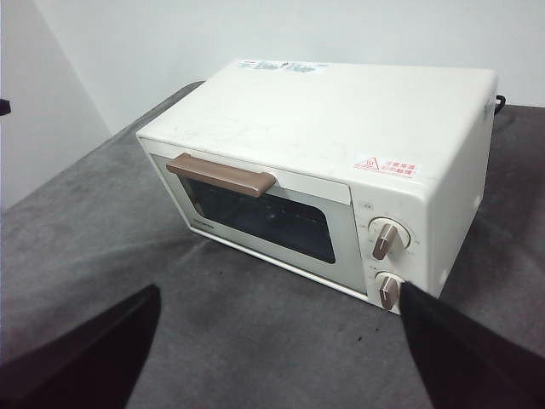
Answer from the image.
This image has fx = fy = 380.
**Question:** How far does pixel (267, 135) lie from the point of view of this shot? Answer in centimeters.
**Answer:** It's roughly 39.8 centimeters from the lens.

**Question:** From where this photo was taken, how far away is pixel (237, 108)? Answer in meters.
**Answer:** 0.460 meters from the camera.

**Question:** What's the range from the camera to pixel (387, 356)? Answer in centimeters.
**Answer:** 40.3 centimeters or so.

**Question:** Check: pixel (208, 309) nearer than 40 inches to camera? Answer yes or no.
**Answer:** Yes.

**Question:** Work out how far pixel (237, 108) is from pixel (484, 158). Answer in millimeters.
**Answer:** Around 283 millimeters.

